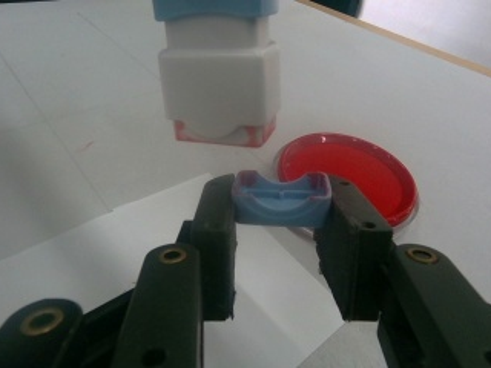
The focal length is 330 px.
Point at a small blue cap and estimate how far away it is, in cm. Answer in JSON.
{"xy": [272, 203], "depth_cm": 7.7}
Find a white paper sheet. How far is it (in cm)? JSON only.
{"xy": [80, 267], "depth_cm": 14.1}
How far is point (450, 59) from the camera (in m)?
0.404
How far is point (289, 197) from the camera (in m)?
0.079
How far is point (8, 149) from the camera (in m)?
0.190
